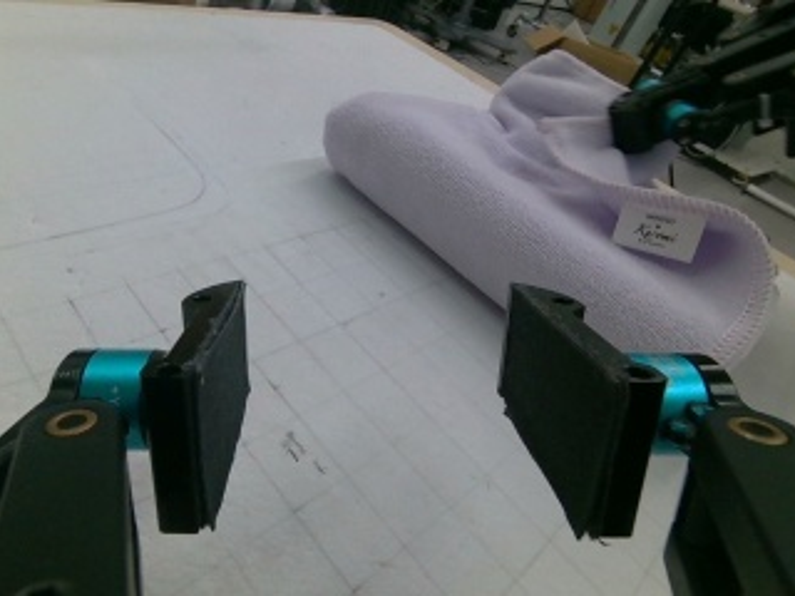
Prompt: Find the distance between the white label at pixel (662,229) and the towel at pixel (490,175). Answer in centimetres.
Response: about 6.9 cm

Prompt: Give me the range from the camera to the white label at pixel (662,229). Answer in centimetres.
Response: about 20.9 cm

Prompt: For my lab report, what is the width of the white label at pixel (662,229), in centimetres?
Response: about 1.5 cm

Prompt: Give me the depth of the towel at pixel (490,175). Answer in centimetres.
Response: about 22.6 cm

